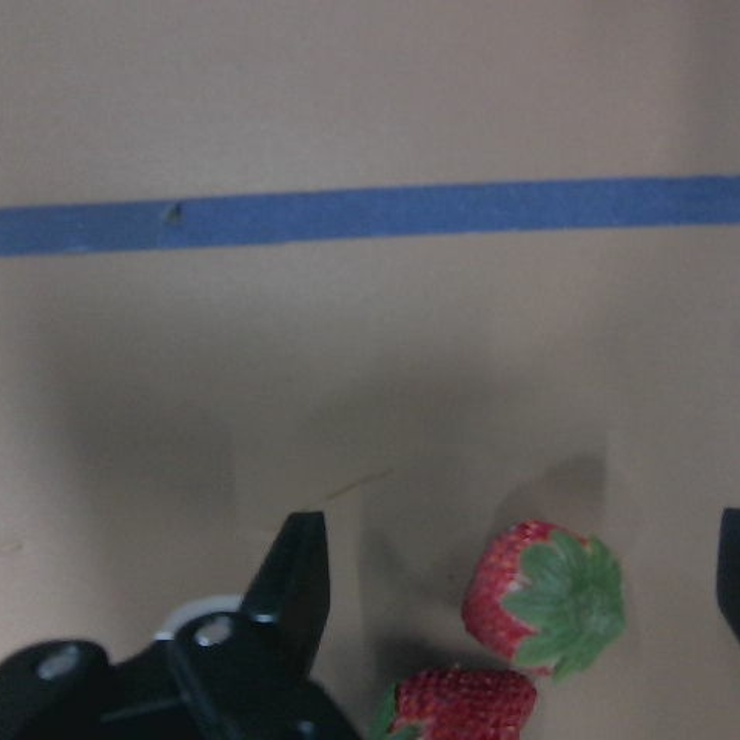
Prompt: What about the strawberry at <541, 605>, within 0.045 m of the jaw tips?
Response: yes

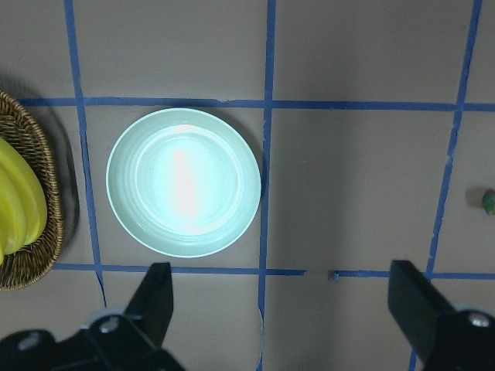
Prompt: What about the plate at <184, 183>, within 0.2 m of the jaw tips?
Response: no

